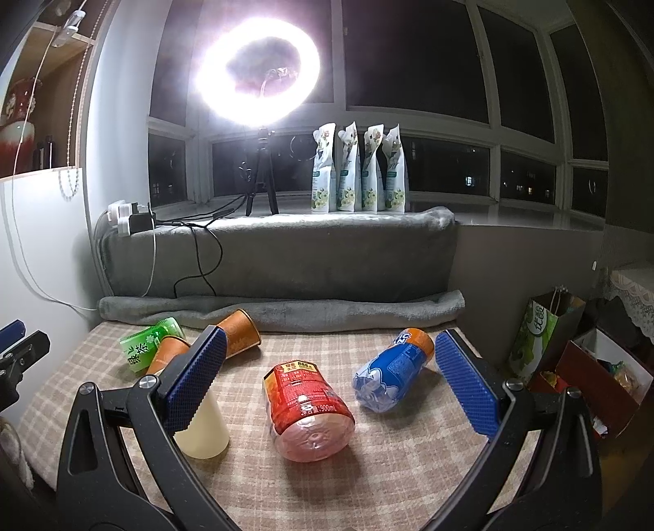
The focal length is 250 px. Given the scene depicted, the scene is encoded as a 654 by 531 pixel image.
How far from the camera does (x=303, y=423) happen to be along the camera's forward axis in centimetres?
18.6

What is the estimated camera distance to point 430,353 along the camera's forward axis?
1.063 feet

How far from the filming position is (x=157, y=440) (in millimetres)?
39

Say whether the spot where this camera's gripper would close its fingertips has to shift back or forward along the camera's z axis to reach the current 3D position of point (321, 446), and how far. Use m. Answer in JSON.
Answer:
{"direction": "forward", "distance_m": 0.070}

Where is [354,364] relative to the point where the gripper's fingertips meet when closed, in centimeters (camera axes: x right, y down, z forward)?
(3.9, 13.1, 24.1)

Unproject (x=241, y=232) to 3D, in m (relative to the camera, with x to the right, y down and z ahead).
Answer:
(-0.164, -0.049, 0.454)

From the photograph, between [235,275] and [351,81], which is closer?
[235,275]

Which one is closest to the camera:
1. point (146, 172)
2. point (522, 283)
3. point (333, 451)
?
point (333, 451)

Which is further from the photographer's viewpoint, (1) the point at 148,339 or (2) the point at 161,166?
(2) the point at 161,166

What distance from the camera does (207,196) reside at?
1.165 m

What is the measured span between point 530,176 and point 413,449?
171.5 cm

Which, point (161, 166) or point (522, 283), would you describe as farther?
point (161, 166)

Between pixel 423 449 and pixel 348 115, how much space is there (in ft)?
4.149

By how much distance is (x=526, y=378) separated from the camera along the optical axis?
0.479 metres

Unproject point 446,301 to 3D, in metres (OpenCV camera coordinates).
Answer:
(0.230, 0.085, 0.452)

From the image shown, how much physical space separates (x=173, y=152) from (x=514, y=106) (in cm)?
194.1

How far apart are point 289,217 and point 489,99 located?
4.737 ft

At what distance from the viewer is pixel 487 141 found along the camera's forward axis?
3.638 ft

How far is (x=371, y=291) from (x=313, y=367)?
251 millimetres

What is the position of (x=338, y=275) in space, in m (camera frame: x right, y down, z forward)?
(0.019, 0.032, 0.484)

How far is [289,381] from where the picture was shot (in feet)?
0.788

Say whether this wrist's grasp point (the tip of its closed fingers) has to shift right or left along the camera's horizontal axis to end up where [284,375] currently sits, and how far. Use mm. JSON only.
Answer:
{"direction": "left", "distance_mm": 50}

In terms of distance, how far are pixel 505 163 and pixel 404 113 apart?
70.0 centimetres

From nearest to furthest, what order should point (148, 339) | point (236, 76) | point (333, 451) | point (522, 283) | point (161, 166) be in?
point (333, 451), point (148, 339), point (236, 76), point (522, 283), point (161, 166)

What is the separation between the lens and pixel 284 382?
239 mm

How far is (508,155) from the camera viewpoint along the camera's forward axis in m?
1.140

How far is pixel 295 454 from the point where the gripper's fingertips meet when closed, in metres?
0.170
